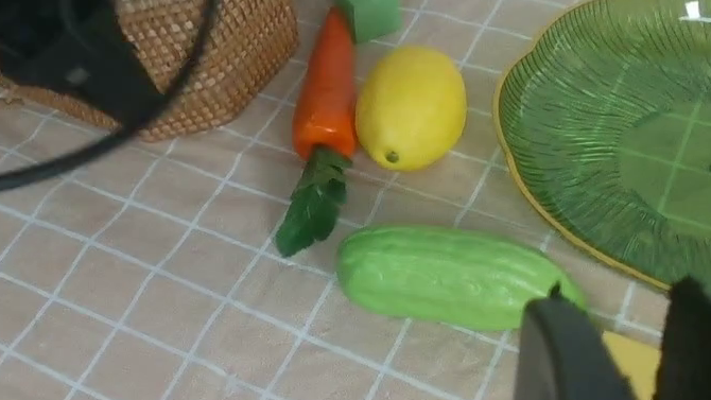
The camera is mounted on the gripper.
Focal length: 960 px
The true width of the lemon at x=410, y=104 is 6 centimetres.
